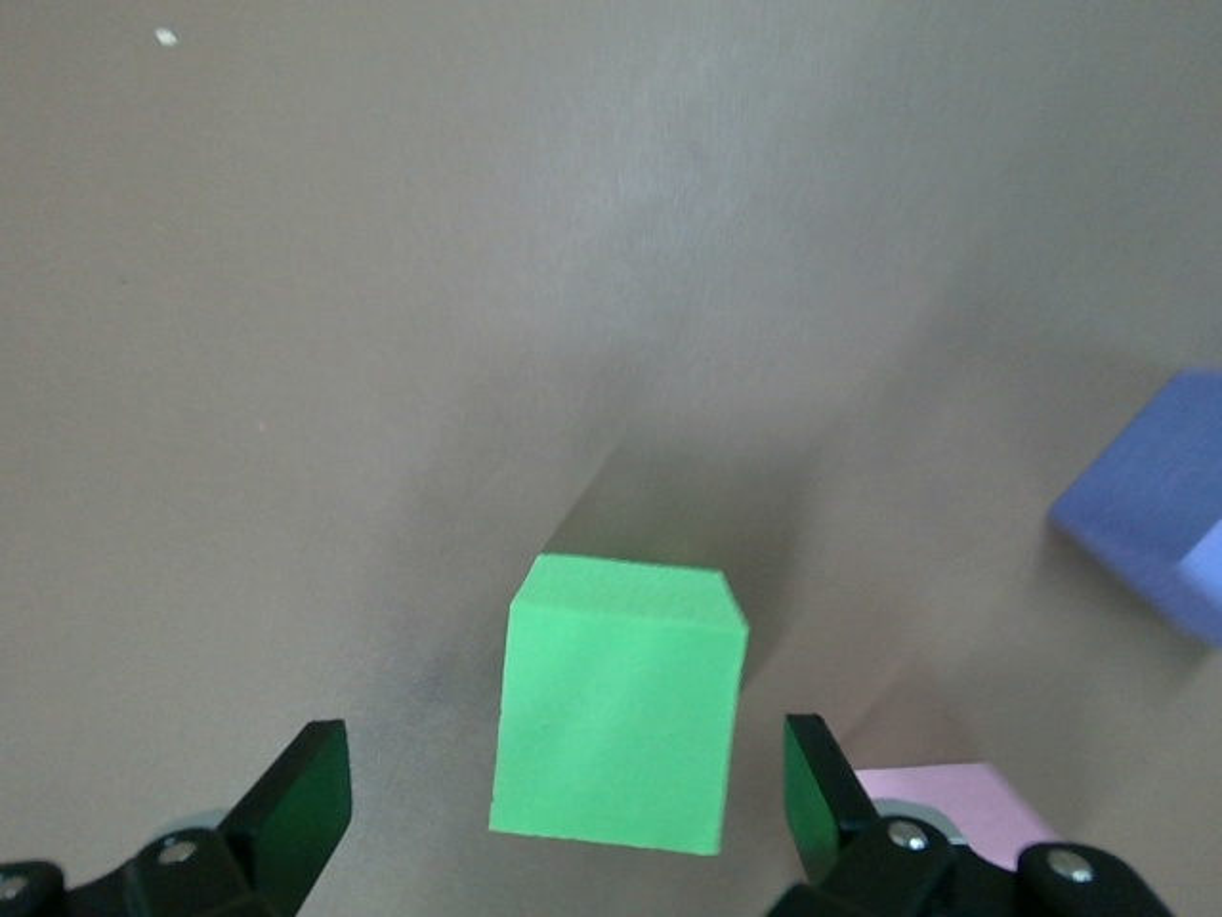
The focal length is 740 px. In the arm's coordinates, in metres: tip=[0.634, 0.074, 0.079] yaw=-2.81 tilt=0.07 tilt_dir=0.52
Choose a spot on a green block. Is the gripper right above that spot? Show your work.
Green block: pixel (619, 703)
Spot straight below the gripper: (578, 682)
Gap right in the image ≈ 0.010 m
Gap up in the image ≈ -0.005 m
Image right, in the arm's axes = (cos(yaw), sin(yaw)) = (cos(-2.81), sin(-2.81)) = (-0.946, -0.326)
Image up, in the arm's axes = (-sin(yaw), cos(yaw)) = (0.326, -0.946)
Move = gap right * image right + gap up * image up = 0.010 * (-0.946, -0.326) + (-0.005) * (0.326, -0.946) = (-0.011, 0.001) m
New position = tip + move = (0.634, 0.074) + (-0.011, 0.001) = (0.623, 0.075) m
Length of the move = sqrt((-0.011)^2 + 0.001^2) = 0.011 m
Lined up (within 0.02 m)? 0.011 < 0.02, so yes
